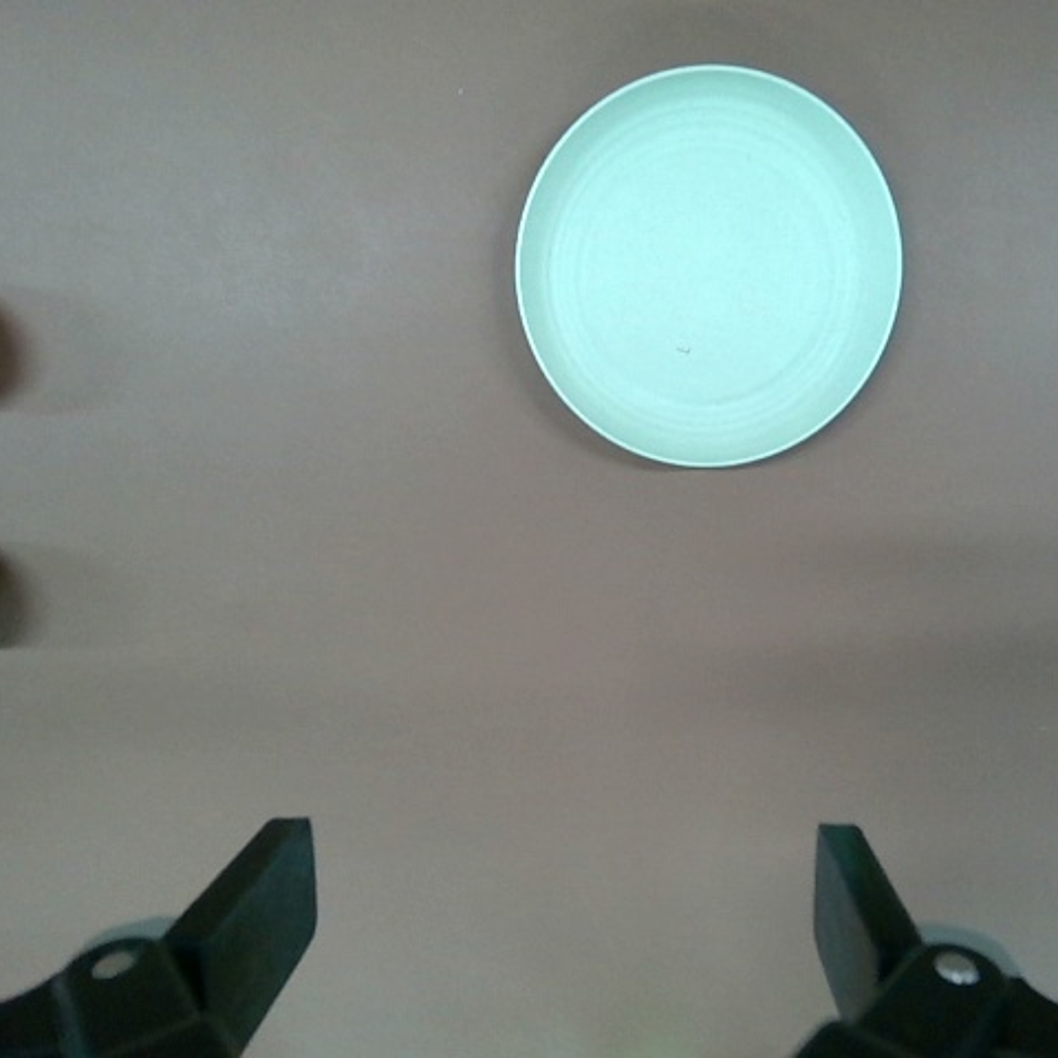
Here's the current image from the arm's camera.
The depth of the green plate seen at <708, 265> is 51.5cm.
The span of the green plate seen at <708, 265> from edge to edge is 22.7cm.
